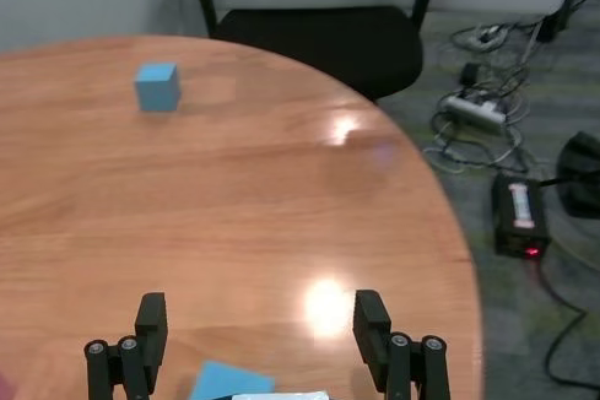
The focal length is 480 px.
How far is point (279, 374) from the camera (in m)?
0.222
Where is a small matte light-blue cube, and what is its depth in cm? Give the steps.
Position in the image: (157, 88)
Edges: (157, 63), (157, 111)
Size in pixels = 111 - 63 = 48 px
Actual size: about 4.1 cm
Distance from the camera = focal length * actual size / size in pixels = 480 * 4.1 / 48 = 41.0 cm
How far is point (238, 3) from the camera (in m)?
1.401
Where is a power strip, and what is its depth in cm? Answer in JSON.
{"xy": [485, 114], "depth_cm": 153.4}
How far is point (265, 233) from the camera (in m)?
0.292
